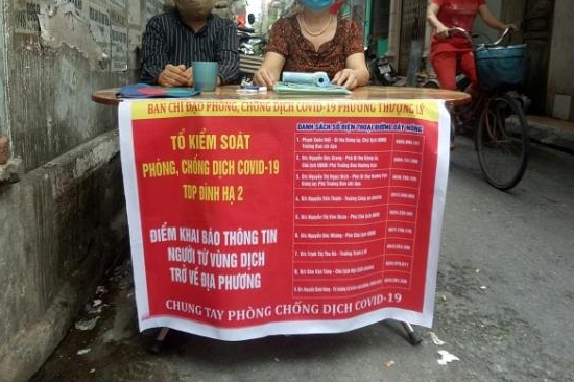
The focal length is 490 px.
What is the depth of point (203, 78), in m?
1.931
